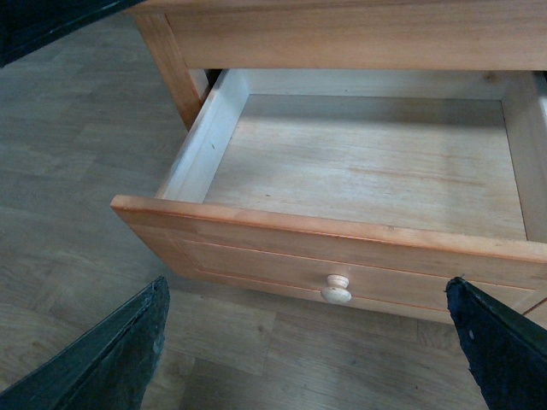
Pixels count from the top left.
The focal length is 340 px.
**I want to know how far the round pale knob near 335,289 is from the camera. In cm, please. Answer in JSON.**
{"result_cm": 27.1}

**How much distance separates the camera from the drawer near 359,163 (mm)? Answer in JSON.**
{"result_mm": 395}

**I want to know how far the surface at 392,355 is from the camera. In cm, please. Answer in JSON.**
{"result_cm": 55.5}

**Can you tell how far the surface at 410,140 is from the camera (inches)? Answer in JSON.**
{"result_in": 15.8}

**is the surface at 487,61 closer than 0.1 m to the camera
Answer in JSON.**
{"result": false}

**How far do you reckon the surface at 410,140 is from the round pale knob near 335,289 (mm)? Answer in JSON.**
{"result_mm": 227}

